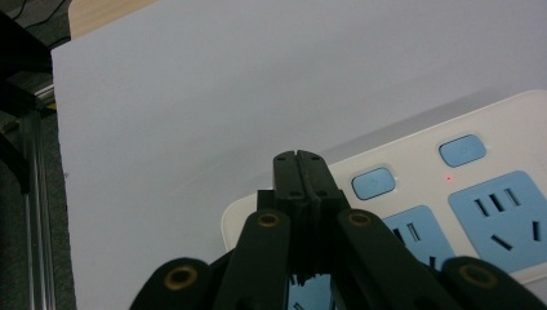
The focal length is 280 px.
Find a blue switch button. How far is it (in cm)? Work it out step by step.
Position in the image: (463, 150)
Edges: (443, 158), (482, 143)
Size in pixels = sqrt((482 - 443)**2 + (158 - 143)**2) = 42 px
Real size ~ 1.8 cm
Distance = focal length * real size / size in pixels = 280 * 1.8 / 42 = 12.0 cm
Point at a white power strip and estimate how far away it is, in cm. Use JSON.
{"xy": [489, 142], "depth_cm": 12.3}
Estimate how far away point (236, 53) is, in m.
0.20
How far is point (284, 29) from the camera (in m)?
0.20
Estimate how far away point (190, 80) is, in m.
0.20
